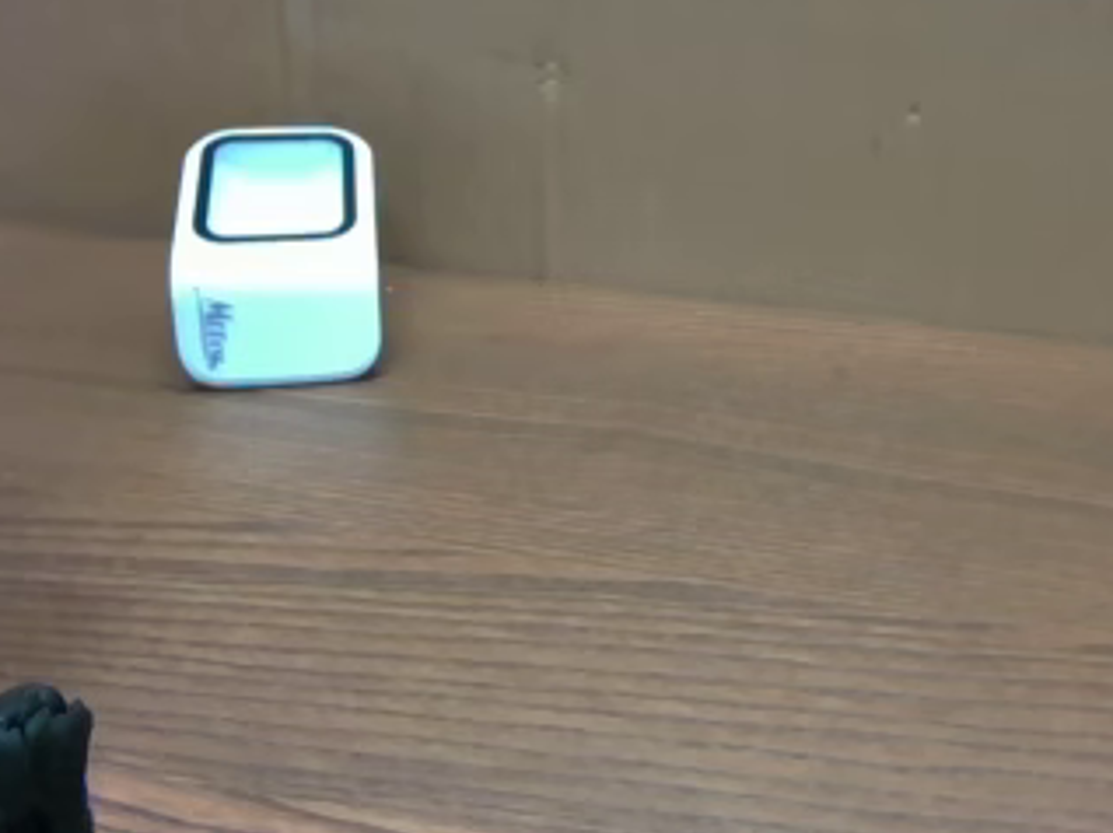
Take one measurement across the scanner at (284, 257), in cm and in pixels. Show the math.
Actual size: about 9.1 cm
Opposite edges: (169, 257), (379, 257)
Size in pixels = 379 - 169 = 210 px
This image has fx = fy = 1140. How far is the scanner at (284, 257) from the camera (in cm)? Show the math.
Depth = focal length * actual size / size in pixels = 1140 * 9.1 / 210 = 49.4 cm
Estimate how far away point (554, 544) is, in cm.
42.5
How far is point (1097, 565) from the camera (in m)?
0.432
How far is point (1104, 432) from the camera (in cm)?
52.5
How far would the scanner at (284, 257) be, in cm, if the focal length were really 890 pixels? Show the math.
Depth = focal length * actual size / size in pixels = 890 * 9.1 / 210 = 38.6 cm
